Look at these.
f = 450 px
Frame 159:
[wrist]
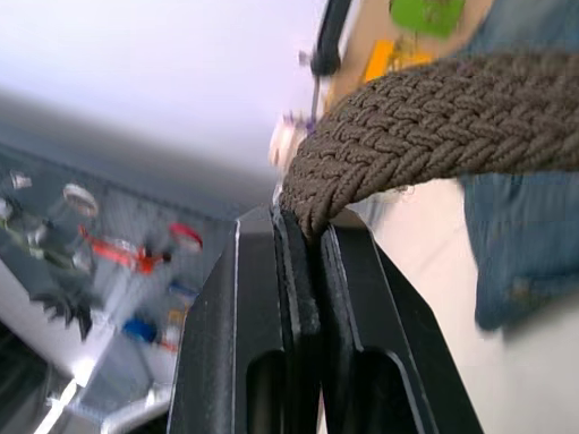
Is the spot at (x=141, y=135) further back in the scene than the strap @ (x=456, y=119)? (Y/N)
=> Y.
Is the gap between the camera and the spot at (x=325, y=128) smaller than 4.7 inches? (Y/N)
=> Y.
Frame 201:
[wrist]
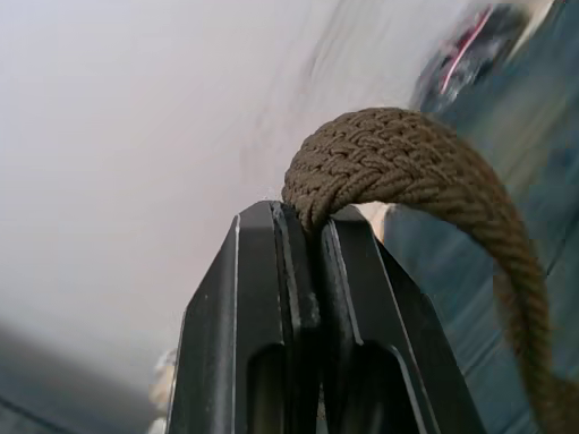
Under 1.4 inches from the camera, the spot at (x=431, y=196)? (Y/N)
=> N.
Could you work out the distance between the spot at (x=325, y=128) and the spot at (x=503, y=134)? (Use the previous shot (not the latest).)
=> 1.2 inches.
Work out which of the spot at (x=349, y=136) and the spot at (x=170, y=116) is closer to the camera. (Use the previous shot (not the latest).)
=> The spot at (x=349, y=136).
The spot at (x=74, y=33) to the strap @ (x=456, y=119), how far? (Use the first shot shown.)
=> 36.5 inches.
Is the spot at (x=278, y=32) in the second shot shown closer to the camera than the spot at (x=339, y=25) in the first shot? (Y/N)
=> N.
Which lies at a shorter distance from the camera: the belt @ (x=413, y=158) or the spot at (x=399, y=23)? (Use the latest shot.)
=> The belt @ (x=413, y=158).
